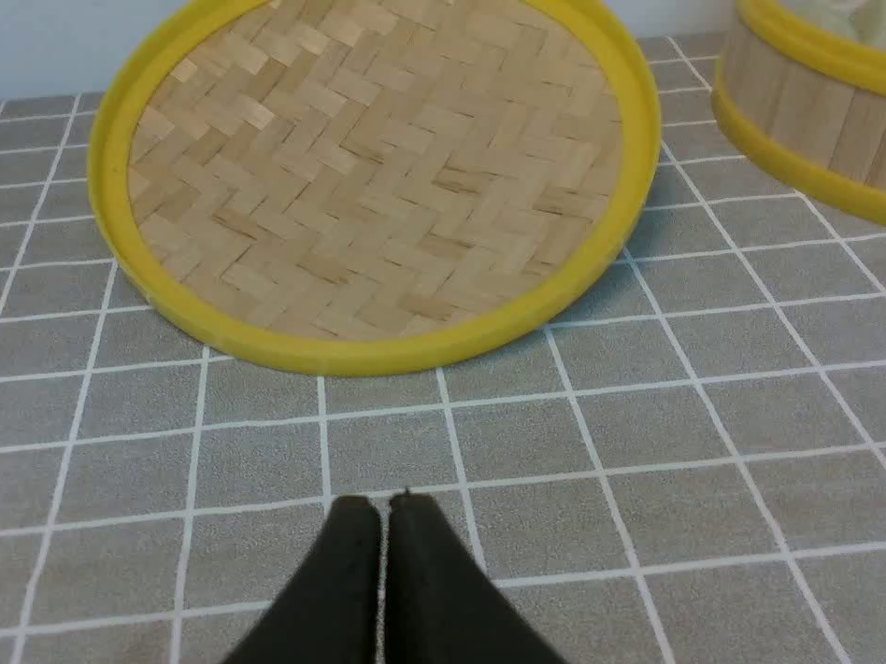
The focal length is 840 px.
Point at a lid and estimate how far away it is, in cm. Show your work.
Location: (371, 188)
Edge pixels: (90, 188), (650, 188)
Apparent size = 650 - 90 = 560 px
Actual size ≈ 24.6 cm
Depth = focal length · actual size / apparent size = 840 · 24.6 / 560 = 36.9 cm
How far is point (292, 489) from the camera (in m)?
0.294
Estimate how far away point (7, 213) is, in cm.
43.8
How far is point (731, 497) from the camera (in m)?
0.283
